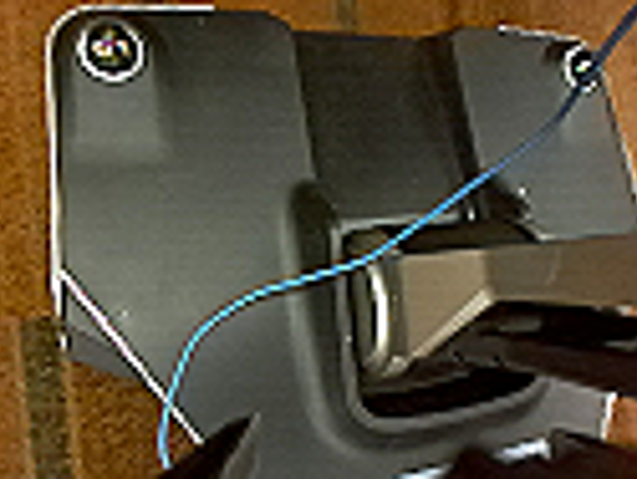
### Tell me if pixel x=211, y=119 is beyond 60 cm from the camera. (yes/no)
No

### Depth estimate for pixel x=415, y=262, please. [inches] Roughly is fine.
About 12 in from the camera.

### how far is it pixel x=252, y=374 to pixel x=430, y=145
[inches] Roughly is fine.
The distance is about 12 in.

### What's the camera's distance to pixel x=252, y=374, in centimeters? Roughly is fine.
About 38 cm.

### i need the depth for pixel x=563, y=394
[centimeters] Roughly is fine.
Estimated at 47 cm.

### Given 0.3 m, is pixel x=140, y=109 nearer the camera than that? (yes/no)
No

